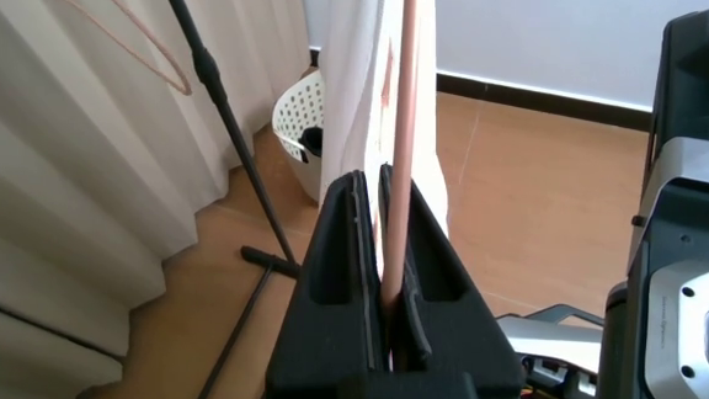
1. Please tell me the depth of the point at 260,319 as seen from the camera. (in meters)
It's roughly 1.195 m from the lens.
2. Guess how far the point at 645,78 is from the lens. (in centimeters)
Approximately 137.8 cm.
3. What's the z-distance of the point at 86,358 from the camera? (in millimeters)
986 mm or so.
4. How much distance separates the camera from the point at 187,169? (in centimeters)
It's about 123.2 cm away.
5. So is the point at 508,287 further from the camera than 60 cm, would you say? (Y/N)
Y.
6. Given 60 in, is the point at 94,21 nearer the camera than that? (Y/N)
Y.
